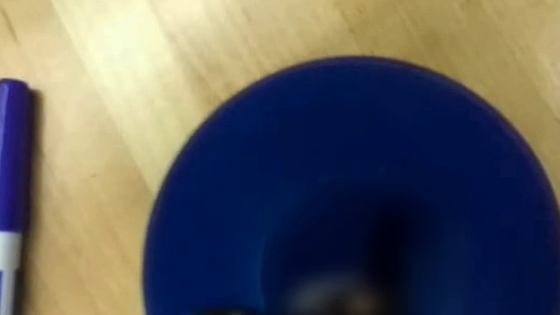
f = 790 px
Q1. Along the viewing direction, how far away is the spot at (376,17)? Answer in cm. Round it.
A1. About 26 centimetres from the camera.

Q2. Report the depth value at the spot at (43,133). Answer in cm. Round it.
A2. 26 centimetres, roughly.

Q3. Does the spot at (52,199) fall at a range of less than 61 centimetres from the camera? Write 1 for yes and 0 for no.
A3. 1

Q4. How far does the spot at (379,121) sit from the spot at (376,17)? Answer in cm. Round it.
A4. The distance is about 11 centimetres.

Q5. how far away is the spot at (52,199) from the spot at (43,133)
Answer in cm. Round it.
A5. ~2 centimetres

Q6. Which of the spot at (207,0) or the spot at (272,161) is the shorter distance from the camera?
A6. The nearer one is the spot at (272,161).

